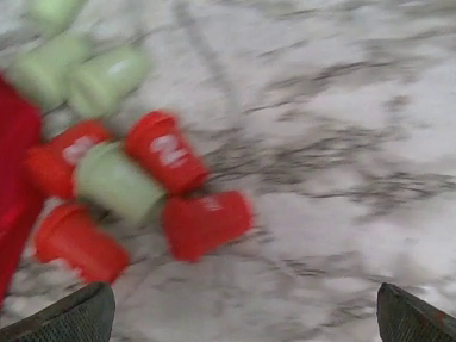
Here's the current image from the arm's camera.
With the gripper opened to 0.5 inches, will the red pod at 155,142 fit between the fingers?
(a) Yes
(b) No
(b)
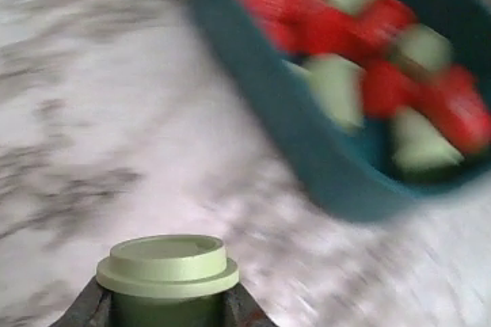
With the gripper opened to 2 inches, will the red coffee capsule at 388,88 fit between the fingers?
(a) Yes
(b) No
(a)
